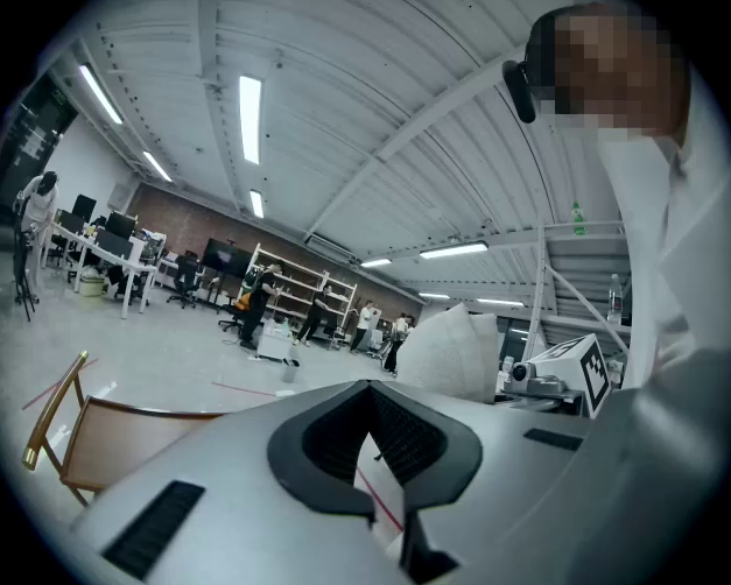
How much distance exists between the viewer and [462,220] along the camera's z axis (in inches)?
88.16

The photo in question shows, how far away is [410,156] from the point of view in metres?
1.576

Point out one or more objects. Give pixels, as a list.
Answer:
- chair (120, 437)
- cloth (459, 351)

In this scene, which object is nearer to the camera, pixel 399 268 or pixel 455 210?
pixel 455 210

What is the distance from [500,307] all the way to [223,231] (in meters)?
7.802

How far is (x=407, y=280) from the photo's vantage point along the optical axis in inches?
209.50

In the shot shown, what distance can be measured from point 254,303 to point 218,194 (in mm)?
3299

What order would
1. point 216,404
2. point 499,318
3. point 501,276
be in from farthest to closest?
point 499,318, point 501,276, point 216,404

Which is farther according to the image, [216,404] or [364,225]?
[364,225]

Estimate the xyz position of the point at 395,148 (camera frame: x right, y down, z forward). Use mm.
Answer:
(281, -1339, 1363)

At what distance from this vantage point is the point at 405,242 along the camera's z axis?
3497 mm

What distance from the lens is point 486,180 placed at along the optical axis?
145.5cm

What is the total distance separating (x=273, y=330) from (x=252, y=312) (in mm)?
493

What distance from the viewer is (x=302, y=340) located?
13.723ft

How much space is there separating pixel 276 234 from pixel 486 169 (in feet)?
15.831

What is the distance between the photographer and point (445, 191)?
1869 millimetres

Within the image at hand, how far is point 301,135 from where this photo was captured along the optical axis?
1.584 meters

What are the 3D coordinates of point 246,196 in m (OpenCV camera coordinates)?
(-2.727, -2.225, 3.316)
